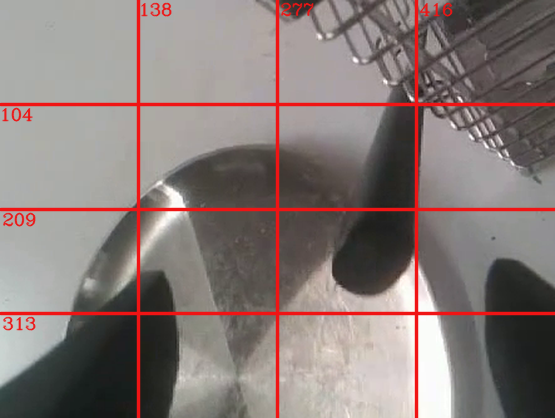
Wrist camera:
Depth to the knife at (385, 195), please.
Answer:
That's 14.7cm.
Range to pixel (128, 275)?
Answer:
It's roughly 39.7cm from the lens.
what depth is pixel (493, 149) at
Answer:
Pixel (493, 149) sits about 29.6cm away.
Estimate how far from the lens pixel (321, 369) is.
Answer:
It's about 31.9cm away.
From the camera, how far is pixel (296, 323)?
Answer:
33.3cm.
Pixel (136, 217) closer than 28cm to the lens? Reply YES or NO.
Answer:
NO
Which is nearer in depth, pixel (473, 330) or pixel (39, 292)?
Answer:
I'd say pixel (473, 330).
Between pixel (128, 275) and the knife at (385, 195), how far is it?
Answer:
It comes to 28.0cm.
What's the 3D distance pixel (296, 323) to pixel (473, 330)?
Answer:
Close to 9.2cm.
